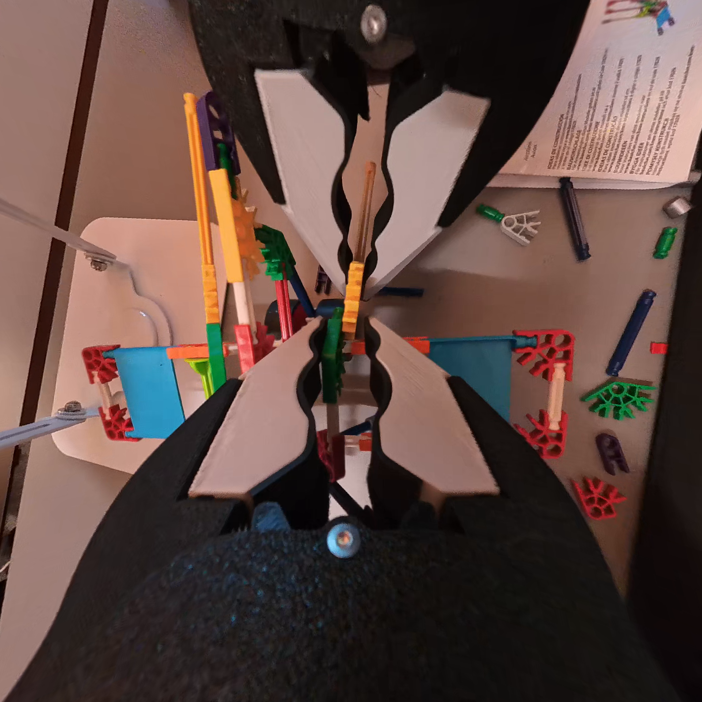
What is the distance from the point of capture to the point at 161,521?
0.06 m

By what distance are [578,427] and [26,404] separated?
0.48 m

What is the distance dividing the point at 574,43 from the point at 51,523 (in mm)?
463

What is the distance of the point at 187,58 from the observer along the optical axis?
0.883 ft

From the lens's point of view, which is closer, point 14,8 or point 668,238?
point 668,238

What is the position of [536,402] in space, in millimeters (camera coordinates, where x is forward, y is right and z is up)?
(195, 123, -34)

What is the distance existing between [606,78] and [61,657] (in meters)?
0.32

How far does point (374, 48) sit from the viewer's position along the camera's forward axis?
0.08m

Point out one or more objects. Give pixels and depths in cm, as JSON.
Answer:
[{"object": "yellow spiked wheel", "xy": [246, 243], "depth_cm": 11.8}]

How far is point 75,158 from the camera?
29.4cm

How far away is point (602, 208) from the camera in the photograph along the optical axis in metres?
0.19

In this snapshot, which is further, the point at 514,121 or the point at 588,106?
the point at 588,106

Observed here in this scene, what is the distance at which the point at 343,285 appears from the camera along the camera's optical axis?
14.9cm

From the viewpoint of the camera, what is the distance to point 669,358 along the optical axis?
0.17m

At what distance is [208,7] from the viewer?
0.07 meters

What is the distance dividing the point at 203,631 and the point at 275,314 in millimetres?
167

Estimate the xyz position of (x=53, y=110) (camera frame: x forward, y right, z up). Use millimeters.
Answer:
(304, -307, 248)

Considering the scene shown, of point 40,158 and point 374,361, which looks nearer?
point 374,361
